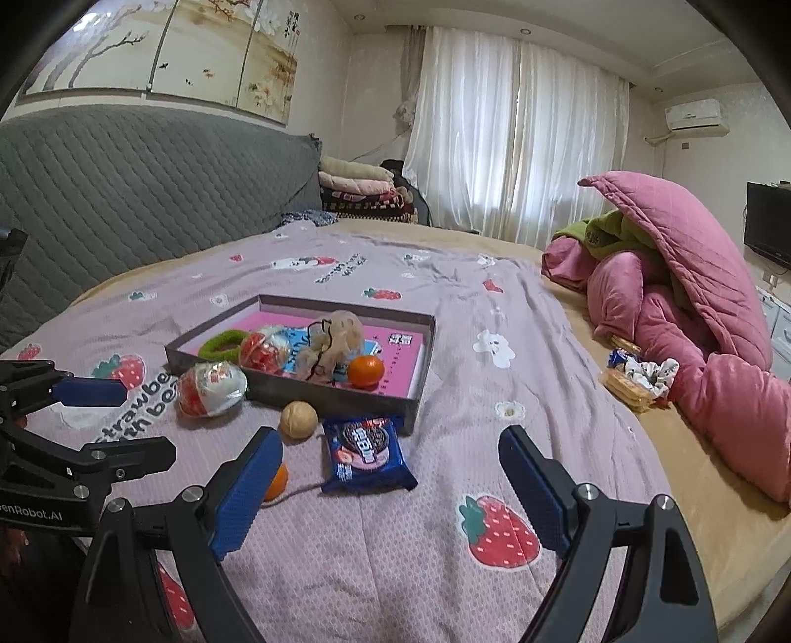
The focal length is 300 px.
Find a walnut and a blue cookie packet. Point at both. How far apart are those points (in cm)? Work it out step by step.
Walnut: at (298, 420), depth ≈ 24.0 cm
Blue cookie packet: at (366, 452), depth ≈ 21.6 cm
Offset in the image plane ≈ 6.1 cm
Depth offset = 24.0 - 21.6 = 2.4 cm
Total distance = √(offset in the image plane² + depth offset²) = √(6.1² + 2.4²) = 6.6 cm
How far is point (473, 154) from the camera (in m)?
2.33
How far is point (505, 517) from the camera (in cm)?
19.2
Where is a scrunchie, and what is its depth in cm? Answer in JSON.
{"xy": [637, 378], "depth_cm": 34.2}
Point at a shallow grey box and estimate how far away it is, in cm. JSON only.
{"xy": [346, 395], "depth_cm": 25.8}
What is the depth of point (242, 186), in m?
1.09
